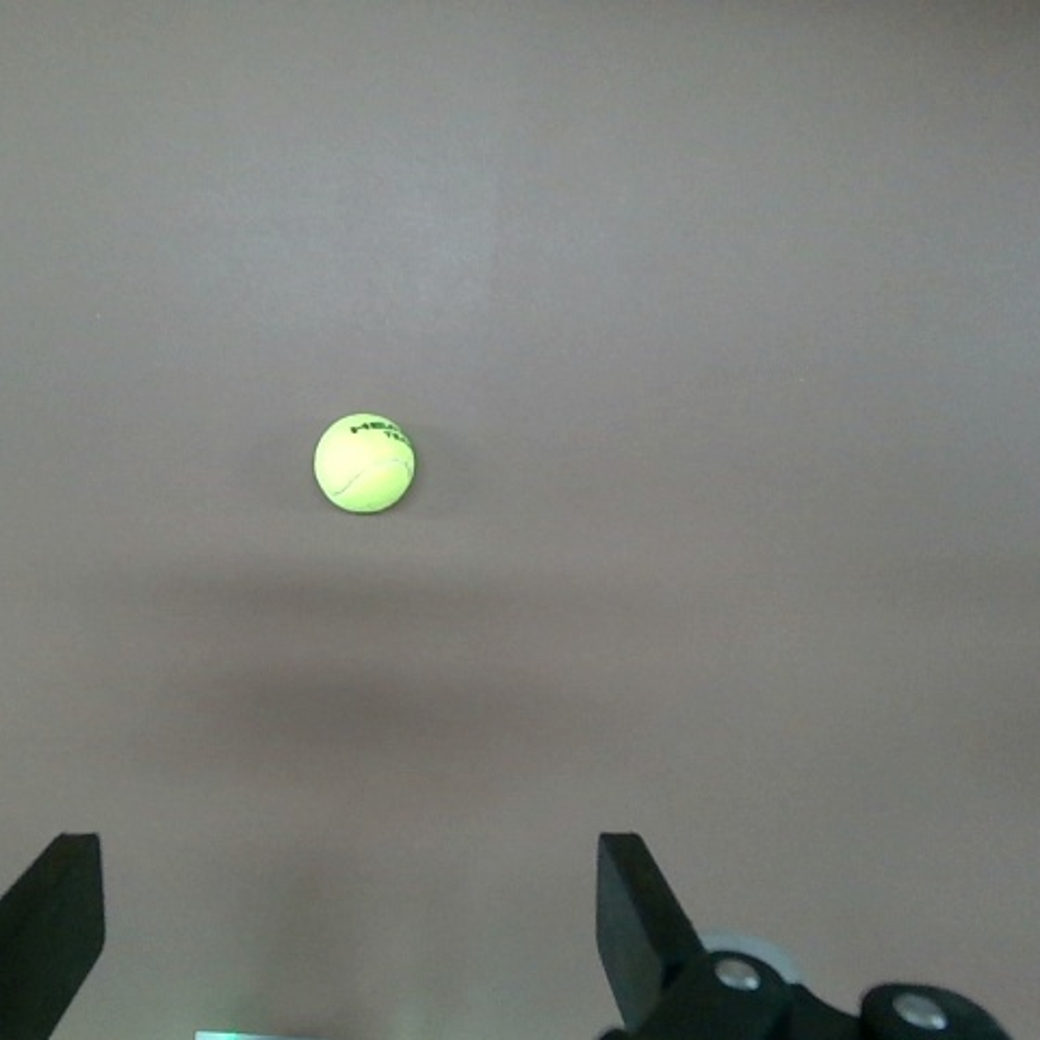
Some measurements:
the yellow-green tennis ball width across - 6.5 centimetres
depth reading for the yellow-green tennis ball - 53.8 centimetres
